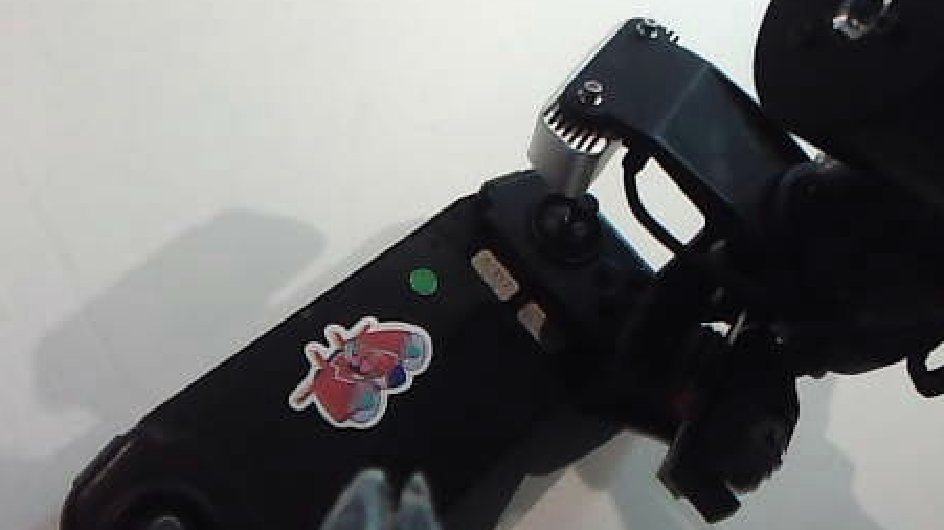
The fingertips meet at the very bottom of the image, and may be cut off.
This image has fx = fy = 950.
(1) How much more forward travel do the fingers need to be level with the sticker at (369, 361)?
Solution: 18.2 cm
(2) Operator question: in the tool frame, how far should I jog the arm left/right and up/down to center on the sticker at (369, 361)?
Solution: Left by 3.1 cm, down by 14.4 cm
